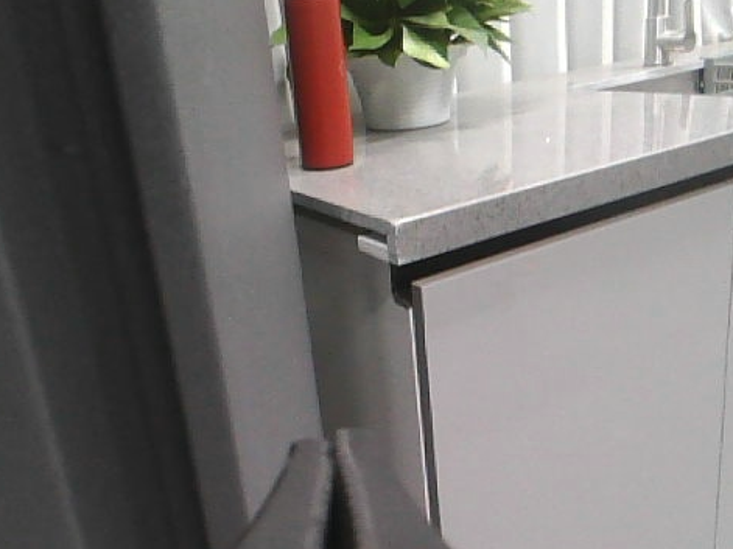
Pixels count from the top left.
distant one of the potted plant at x=406, y=11, the red bottle at x=318, y=67: potted plant
the potted plant at x=406, y=11 to pixel x=458, y=363 straight line (cm): 54.6
distance from camera to pixel x=525, y=395 (cm): 93.0
camera range to pixel x=559, y=182 (cm): 81.9
est. distance pixel x=525, y=395 to the red bottle at x=318, y=67 (cm): 48.0
pixel x=472, y=472 camera distance (cm): 91.2
depth of pixel x=410, y=398 (cm): 84.2
